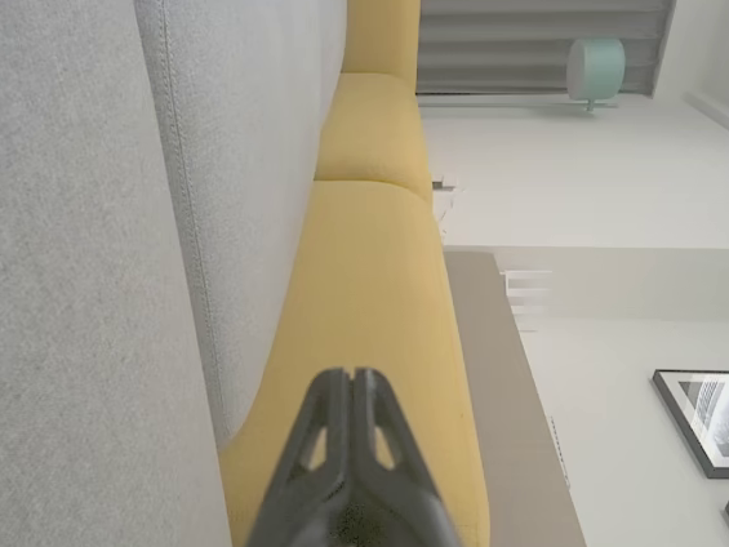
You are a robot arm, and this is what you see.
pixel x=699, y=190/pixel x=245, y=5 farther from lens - pixel x=699, y=190
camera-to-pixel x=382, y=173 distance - 1.78 m
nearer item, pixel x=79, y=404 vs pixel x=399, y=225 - pixel x=79, y=404
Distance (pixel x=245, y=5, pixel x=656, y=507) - 1.43 m
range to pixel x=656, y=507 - 1.49 m
